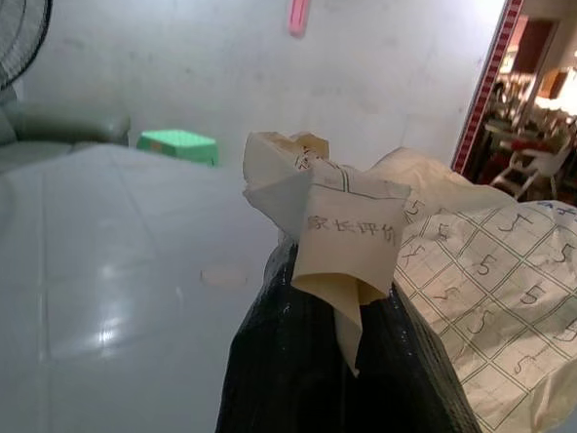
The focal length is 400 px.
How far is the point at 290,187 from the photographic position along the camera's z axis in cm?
7.9

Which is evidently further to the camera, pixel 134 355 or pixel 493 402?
pixel 134 355

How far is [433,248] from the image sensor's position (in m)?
0.113

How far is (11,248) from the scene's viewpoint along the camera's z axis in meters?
0.392

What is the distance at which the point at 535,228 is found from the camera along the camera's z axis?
0.116 metres

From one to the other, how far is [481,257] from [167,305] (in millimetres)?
295

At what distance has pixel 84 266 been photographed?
38.4 cm

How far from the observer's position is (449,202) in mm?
116

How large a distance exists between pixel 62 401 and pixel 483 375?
0.246 metres

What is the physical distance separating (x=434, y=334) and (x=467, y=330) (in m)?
0.046

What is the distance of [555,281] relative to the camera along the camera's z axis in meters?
0.107

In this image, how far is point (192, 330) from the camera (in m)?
0.323

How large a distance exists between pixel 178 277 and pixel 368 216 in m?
0.355

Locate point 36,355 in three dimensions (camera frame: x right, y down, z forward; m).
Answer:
(-0.174, 0.096, 0.270)

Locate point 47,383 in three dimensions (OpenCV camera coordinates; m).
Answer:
(-0.154, 0.107, 0.249)

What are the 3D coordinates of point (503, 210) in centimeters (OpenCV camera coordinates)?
(6.6, -0.2, 12.1)

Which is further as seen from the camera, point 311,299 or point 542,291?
point 542,291

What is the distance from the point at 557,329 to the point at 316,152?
0.253 ft

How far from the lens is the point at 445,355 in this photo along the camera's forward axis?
0.065 meters

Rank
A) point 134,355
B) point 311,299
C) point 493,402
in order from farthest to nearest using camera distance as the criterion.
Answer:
point 134,355 → point 493,402 → point 311,299

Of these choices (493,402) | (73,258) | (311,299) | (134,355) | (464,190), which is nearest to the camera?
(311,299)

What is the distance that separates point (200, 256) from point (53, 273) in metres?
0.144
